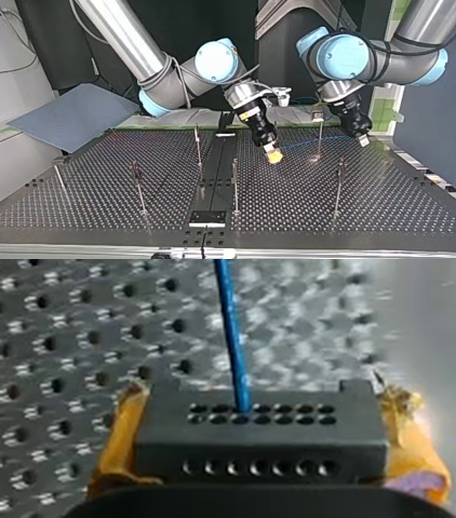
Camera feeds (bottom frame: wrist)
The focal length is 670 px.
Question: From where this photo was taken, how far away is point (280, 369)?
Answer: Maybe 31.9cm.

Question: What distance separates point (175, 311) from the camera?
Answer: Roughly 31.5cm.

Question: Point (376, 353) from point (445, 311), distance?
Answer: Somewhere around 4.1cm.

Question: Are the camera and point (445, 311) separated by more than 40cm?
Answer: No

